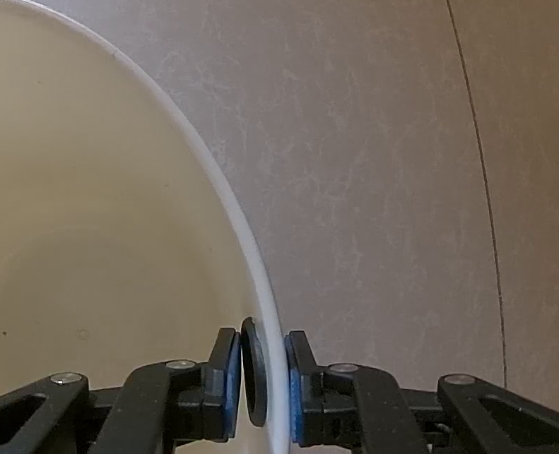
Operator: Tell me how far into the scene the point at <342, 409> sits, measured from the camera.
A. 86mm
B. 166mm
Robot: A.
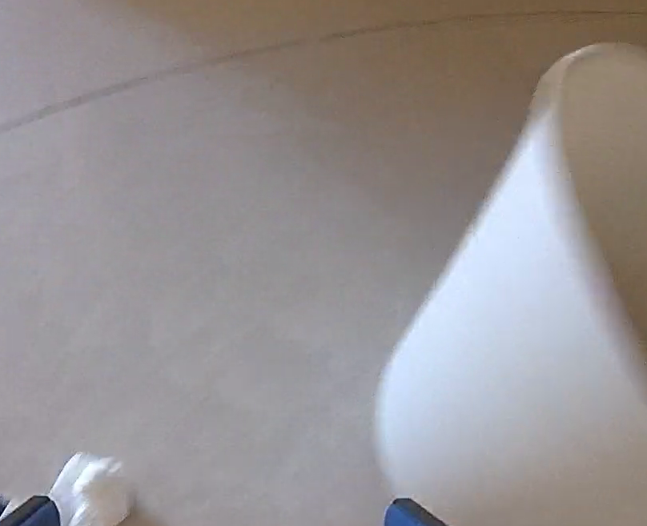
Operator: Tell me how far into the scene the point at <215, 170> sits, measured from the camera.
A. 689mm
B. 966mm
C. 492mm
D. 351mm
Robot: C.
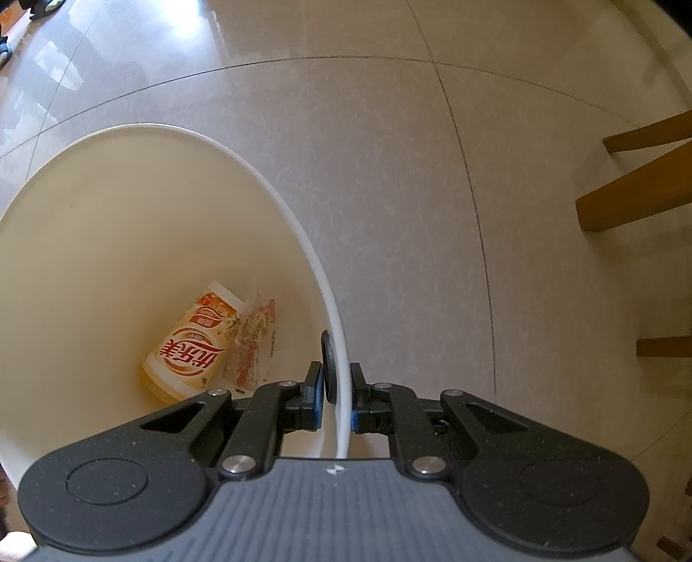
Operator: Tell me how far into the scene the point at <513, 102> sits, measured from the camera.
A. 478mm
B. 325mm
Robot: A.
